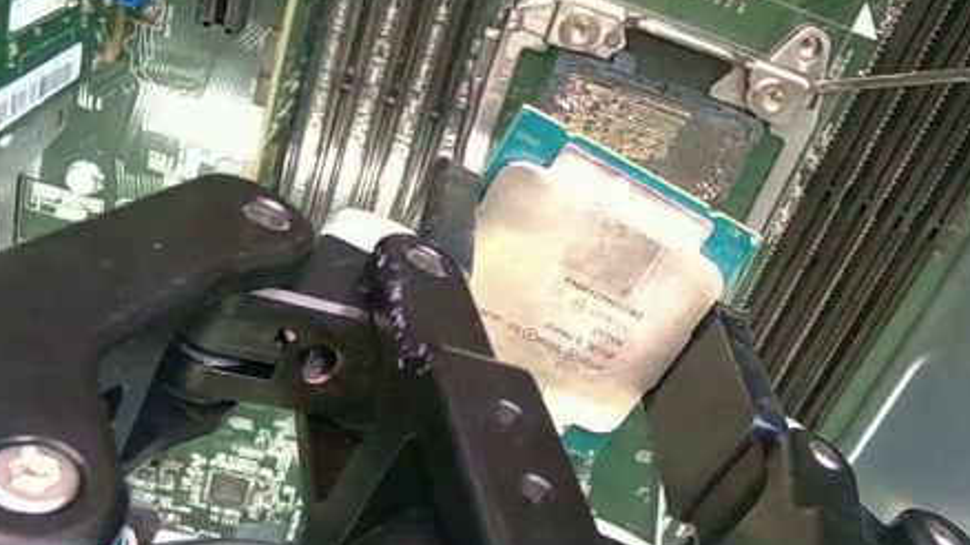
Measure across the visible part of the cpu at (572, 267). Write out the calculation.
Real span ≈ 4.3 cm
Opposite edges: (483, 194), (679, 354)
Span in the image = √((679 − 483)² + (354 − 194)²) = 253 px
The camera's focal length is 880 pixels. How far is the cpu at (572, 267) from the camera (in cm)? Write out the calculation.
Distance = focal length × real span / span in the image = 880 × 4.3 / 253 = 15.0 cm
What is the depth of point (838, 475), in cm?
11.8
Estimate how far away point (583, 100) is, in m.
0.200
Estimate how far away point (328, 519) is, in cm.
10.0
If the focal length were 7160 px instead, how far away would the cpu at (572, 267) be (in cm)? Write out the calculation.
Distance = focal length × real span / span in the image = 7160 × 4.3 / 253 = 121.7 cm
